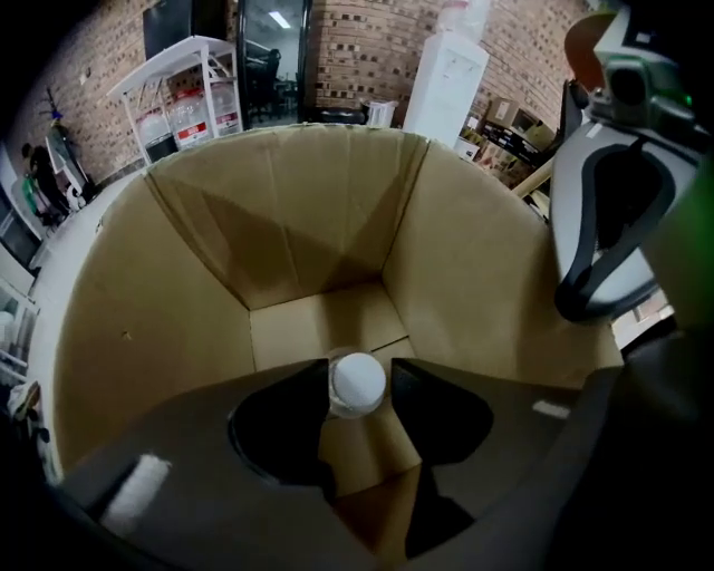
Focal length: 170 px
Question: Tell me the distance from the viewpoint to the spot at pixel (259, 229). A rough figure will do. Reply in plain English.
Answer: Maybe 0.17m.

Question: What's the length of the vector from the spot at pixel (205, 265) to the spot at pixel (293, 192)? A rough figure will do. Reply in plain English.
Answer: Just about 0.15m.

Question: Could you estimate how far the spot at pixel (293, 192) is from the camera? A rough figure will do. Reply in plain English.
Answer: The camera is 0.15m from the spot at pixel (293, 192).

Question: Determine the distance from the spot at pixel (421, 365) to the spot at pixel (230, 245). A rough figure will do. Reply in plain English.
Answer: Looks like 0.22m.

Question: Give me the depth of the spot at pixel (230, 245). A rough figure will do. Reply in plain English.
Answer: Close to 0.17m.

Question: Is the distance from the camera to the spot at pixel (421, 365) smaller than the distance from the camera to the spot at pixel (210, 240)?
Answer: Yes

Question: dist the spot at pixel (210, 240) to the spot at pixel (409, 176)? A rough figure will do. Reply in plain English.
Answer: Just about 0.24m.

